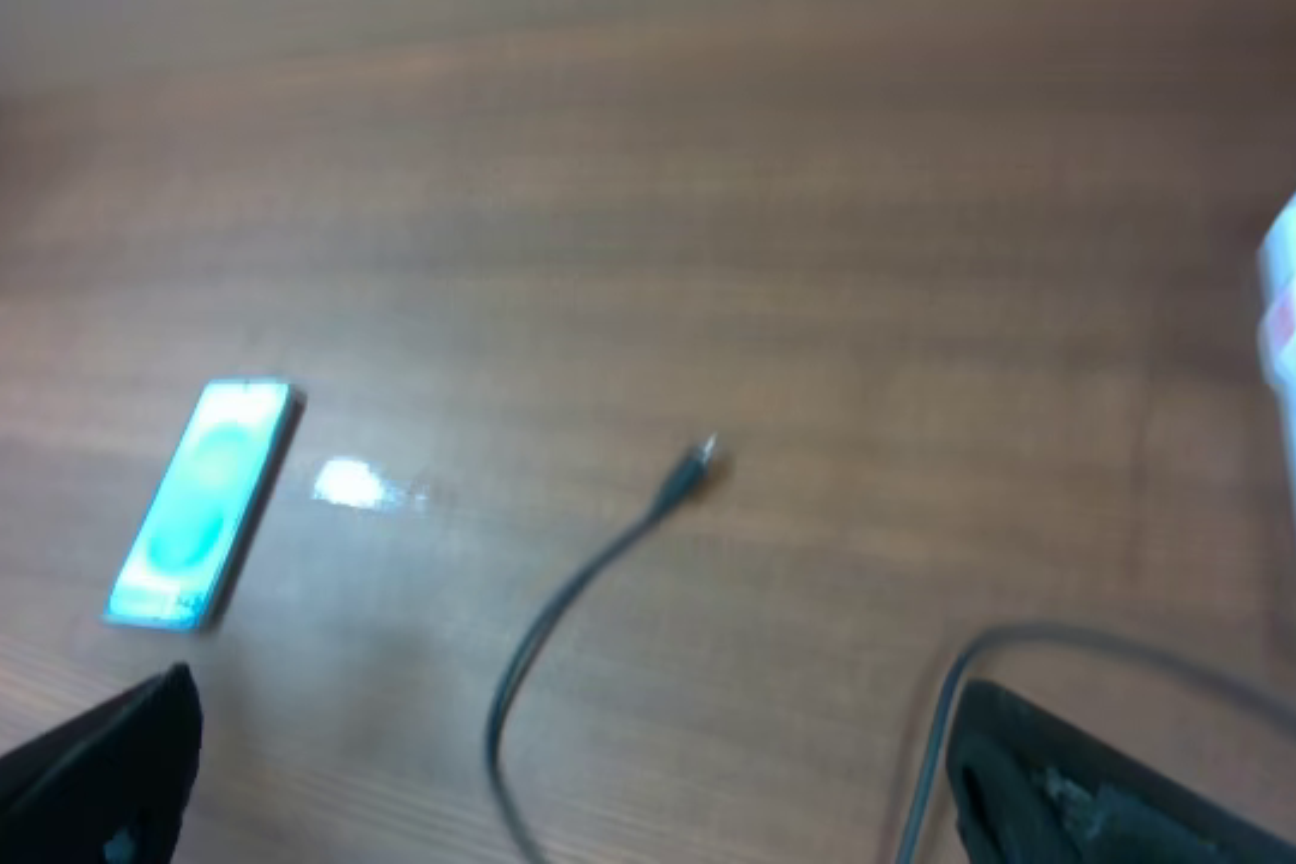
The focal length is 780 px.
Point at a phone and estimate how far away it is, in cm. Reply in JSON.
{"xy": [186, 555], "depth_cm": 40.9}
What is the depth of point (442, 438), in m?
0.41
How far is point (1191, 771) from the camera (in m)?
0.25
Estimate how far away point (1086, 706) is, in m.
0.27
